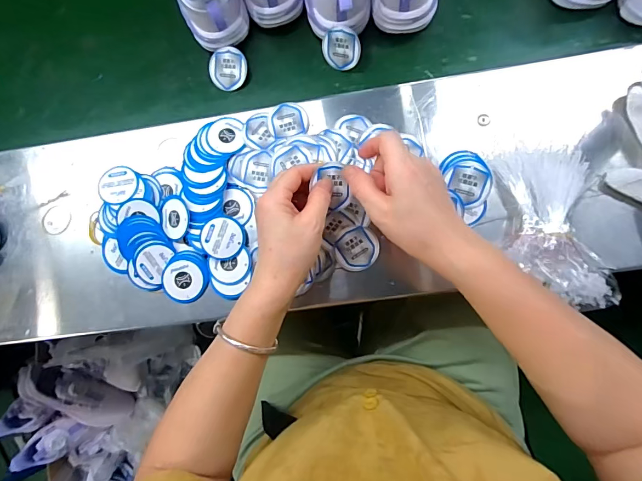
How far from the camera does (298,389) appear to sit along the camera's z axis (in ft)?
1.711

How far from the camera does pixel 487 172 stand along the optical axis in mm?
415

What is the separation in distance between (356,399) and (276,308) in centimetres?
11.8

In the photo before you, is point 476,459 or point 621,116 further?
point 621,116

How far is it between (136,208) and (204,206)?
0.255 ft

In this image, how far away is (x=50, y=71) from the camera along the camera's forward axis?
0.476 m

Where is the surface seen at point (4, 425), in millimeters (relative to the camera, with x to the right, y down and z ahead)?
(-610, 357, 704)

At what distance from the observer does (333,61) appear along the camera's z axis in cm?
47.2

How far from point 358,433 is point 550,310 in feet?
0.592

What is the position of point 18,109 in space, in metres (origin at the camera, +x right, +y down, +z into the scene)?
(-0.396, -0.171, 0.479)

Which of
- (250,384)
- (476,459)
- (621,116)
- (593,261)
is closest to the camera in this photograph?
(476,459)

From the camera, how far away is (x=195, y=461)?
327 millimetres

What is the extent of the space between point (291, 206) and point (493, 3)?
37.1 centimetres

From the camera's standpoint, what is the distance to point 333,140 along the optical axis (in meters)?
0.437

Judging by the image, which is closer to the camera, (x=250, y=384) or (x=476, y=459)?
(x=476, y=459)

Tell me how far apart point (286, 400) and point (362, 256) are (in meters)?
0.239

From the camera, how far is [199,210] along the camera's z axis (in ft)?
1.388

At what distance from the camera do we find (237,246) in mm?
424

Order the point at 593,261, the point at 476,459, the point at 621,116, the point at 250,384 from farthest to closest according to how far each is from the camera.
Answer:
the point at 621,116 → the point at 593,261 → the point at 250,384 → the point at 476,459

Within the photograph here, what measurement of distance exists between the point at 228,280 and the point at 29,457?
2.085 feet

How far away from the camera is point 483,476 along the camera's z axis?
10.47 inches

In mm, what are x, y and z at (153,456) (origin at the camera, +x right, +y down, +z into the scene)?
(-149, 192, 334)

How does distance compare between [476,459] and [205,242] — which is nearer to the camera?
[476,459]
